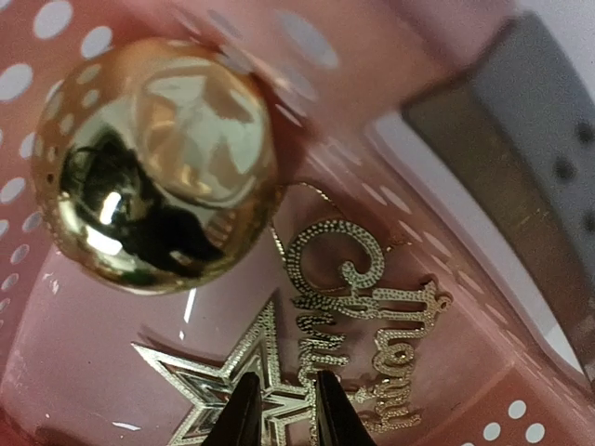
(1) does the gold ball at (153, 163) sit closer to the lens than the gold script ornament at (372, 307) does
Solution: Yes
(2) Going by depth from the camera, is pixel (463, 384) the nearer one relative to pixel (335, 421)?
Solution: No
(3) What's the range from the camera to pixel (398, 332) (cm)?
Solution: 11.0 cm
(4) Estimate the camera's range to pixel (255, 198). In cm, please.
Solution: 6.7 cm
